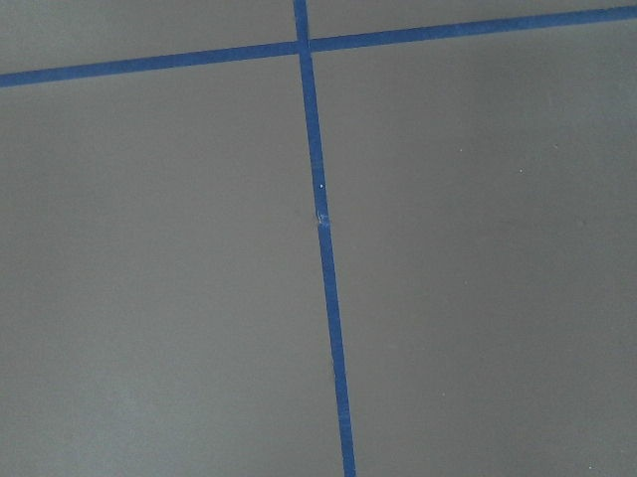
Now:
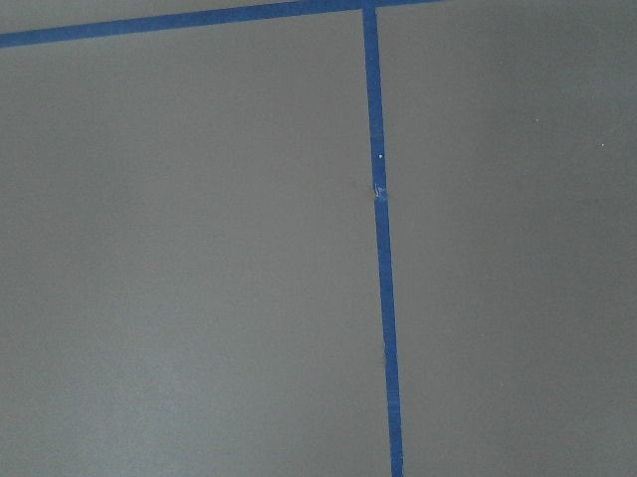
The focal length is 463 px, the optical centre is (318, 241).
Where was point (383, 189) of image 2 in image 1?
[325, 216]
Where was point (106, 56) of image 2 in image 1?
[61, 99]
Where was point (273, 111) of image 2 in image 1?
[220, 147]
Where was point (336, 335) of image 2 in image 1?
[288, 354]
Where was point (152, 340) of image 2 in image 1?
[110, 367]
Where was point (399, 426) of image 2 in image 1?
[351, 439]
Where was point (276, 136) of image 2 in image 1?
[224, 170]
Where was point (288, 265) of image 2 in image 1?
[239, 290]
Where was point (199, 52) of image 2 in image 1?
[149, 94]
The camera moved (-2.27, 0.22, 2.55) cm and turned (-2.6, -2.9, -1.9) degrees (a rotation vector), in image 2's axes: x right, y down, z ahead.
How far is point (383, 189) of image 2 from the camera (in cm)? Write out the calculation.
Match in image 1: (325, 216)
Lens distortion: small
Corrected for the turn = (325, 216) rotated by (2.6, 2.9, 1.9) degrees = (350, 195)
Shift in x = 350 - 383 = -33 px
Pixels from centre = 350 - 318 = 32 px
Depth = (focal length × move right - pixels from centre × move ahead) / shift = (463 × (-2.27) - 32 × 2.55) / (-33) = (-1051.01 - 81.6) / (-33) = -1132.61 / (-33) = 34.3 cm
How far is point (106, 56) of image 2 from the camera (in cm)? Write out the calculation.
Match in image 1: (61, 99)
Lens distortion: small
Corrected for the turn = (61, 99) rotated by (2.6, 2.9, 1.9) degrees = (92, 72)
Shift in y = 72 - 56 = 16 px
Pixels from centre = 72 - 241 = -169 px
Depth = (focal length × move down - pixels from centre × move ahead) / shift = (463 × 0.22 - (-169) × 2.55) / 16 = (101.86 - (-430.95)) / 16 = 532.81 / 16 = 33.3 cm
